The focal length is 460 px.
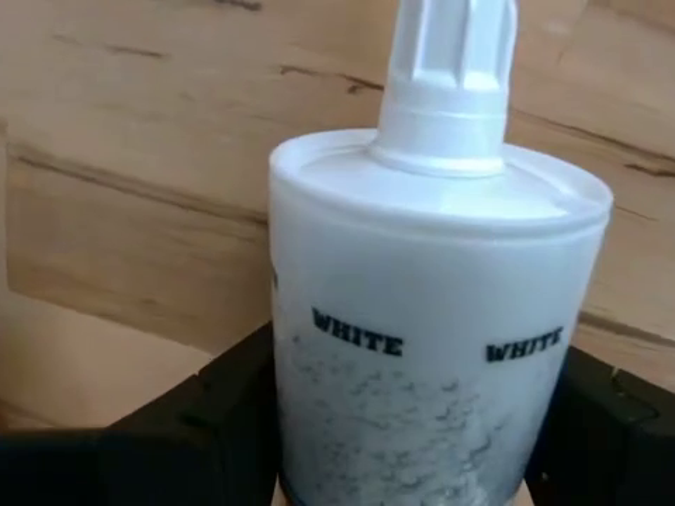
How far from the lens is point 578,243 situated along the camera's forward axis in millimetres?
59

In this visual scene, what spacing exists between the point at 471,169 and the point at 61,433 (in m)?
0.057

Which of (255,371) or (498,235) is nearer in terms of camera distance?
(498,235)

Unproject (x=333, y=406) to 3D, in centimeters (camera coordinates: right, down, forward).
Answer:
(0.0, 2.3, 6.7)

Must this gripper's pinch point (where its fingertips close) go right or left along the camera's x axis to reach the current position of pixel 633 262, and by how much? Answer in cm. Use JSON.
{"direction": "right", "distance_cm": 5.4}

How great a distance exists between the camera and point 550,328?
6.3 centimetres

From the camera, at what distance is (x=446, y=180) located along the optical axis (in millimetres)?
64

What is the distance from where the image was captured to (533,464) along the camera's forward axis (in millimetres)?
81

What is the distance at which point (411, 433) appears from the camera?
64mm

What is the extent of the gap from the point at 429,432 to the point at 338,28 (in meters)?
0.081

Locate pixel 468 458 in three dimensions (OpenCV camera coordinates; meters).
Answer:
(0.020, 0.031, 0.067)

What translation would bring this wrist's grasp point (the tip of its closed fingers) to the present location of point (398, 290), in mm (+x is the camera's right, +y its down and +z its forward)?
(-7, -14, -52)

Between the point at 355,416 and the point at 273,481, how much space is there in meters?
0.030

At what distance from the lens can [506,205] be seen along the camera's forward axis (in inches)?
2.26

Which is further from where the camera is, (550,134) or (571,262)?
(550,134)

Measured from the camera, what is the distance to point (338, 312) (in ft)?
0.201

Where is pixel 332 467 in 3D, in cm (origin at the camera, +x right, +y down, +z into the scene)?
(-0.1, 3.3, 7.1)

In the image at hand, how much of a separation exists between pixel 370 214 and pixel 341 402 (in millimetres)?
28

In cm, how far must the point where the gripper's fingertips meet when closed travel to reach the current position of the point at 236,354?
4.2

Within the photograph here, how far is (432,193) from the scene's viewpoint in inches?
2.32

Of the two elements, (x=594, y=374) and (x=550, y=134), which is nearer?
(x=594, y=374)

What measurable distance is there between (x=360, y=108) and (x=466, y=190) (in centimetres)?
4.9

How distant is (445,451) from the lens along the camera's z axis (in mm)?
66

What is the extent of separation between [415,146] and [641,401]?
4.8cm
